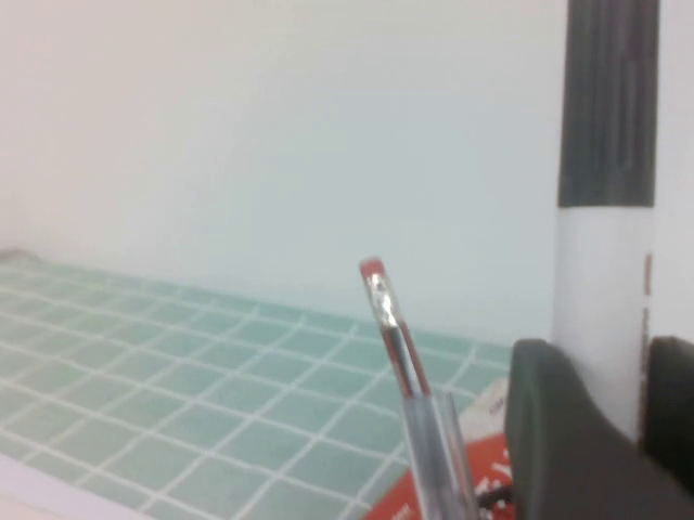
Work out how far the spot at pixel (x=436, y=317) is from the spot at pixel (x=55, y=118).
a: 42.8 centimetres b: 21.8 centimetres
a
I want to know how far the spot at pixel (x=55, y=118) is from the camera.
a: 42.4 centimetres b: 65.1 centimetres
b
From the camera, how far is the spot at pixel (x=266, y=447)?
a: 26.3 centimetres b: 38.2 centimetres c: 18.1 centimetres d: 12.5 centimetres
b
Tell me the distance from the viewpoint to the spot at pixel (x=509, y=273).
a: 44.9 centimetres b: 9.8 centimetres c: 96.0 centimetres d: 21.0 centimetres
a
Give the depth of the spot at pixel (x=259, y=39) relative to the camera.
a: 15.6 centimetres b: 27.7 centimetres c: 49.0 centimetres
c
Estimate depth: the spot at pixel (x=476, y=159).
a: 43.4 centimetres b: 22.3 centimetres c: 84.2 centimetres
a
